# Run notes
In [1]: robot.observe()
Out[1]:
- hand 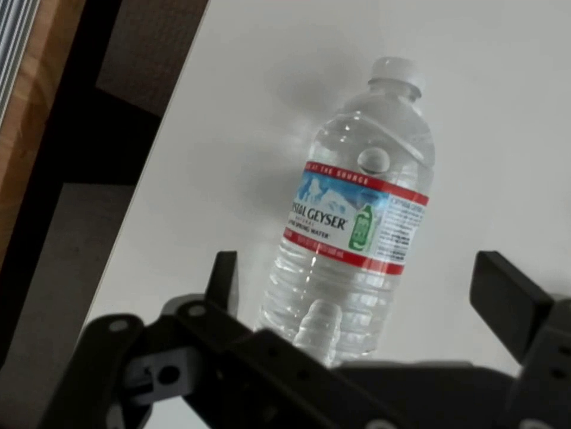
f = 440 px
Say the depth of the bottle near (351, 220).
approximately 20.3 cm
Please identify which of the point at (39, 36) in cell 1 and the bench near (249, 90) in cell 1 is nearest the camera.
the bench near (249, 90) in cell 1
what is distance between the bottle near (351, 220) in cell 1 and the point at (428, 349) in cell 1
approximately 11.1 cm
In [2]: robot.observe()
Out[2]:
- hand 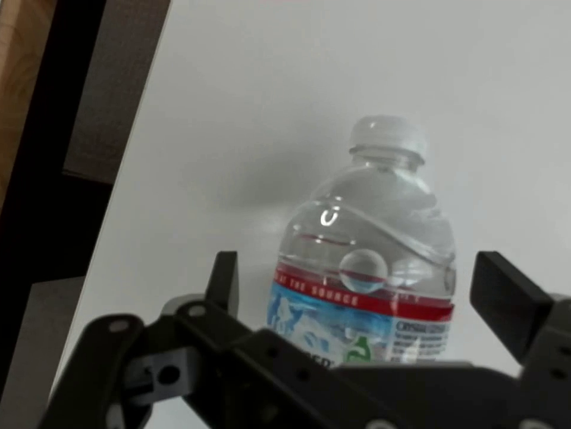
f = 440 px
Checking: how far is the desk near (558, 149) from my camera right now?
approximately 18.5 cm
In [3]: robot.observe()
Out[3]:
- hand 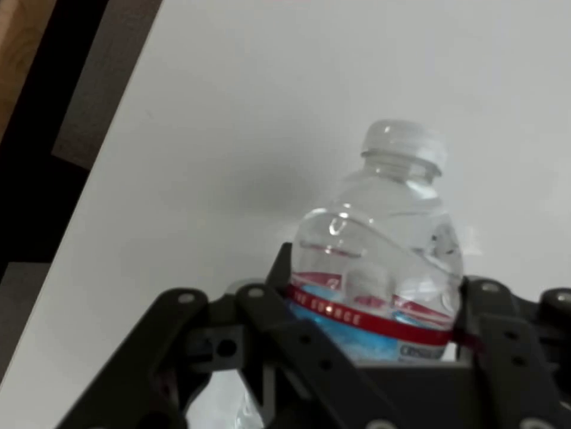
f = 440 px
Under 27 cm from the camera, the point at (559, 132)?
yes
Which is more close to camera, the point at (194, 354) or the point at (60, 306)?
the point at (194, 354)
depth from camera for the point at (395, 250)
approximately 12.9 cm
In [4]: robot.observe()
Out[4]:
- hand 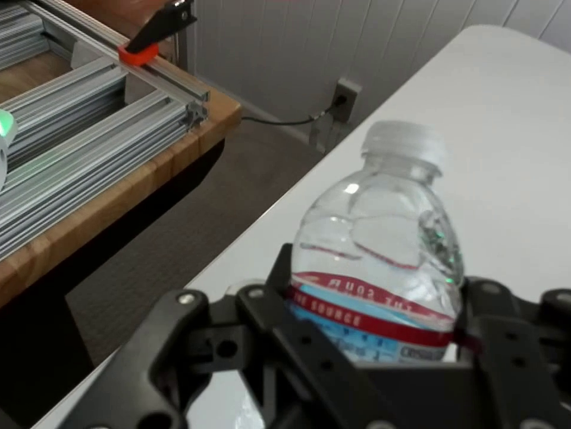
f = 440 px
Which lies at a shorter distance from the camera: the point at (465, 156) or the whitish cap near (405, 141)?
the whitish cap near (405, 141)
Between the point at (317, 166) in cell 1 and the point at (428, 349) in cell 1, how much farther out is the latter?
approximately 4.8 cm
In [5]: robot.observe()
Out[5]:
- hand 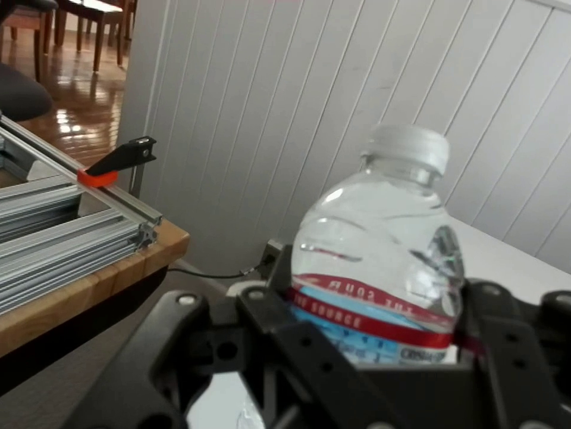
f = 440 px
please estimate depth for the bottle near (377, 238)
approximately 13.2 cm
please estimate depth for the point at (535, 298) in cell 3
approximately 18.5 cm
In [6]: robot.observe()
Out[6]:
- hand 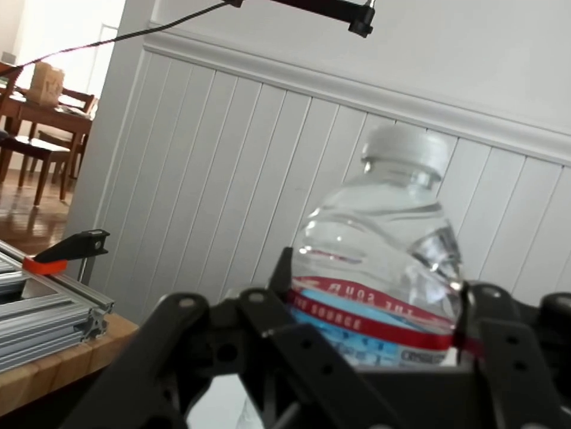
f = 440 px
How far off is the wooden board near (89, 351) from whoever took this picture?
approximately 40.7 cm
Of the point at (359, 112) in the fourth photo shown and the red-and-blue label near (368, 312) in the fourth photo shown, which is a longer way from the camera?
the point at (359, 112) in the fourth photo shown
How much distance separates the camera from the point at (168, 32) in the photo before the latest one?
approximately 146.0 cm
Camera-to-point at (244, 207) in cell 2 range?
approximately 20.5 cm
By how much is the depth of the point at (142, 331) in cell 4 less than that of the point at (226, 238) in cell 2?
10.1 cm
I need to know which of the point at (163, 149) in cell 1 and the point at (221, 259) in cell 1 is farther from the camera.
the point at (163, 149) in cell 1
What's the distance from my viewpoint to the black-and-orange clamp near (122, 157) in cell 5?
approximately 49.6 cm
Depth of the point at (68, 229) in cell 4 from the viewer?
approximately 35.8 cm
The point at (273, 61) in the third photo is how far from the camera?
approximately 21.2 cm
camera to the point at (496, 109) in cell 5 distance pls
approximately 99.9 cm
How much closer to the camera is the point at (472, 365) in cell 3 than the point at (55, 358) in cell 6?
27.4 cm
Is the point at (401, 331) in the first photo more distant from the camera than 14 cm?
yes
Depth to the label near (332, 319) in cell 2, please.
approximately 13.8 cm
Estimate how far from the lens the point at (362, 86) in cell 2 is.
approximately 19.8 cm
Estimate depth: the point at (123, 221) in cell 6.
approximately 153.5 cm
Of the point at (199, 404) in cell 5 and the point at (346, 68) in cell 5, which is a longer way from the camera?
the point at (346, 68) in cell 5
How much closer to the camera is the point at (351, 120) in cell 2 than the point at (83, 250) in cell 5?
18.1 cm
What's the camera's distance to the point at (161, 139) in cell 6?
approximately 148.4 cm
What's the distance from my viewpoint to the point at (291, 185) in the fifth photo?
approximately 137.6 cm
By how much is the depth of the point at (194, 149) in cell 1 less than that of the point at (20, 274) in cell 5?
5.9 cm
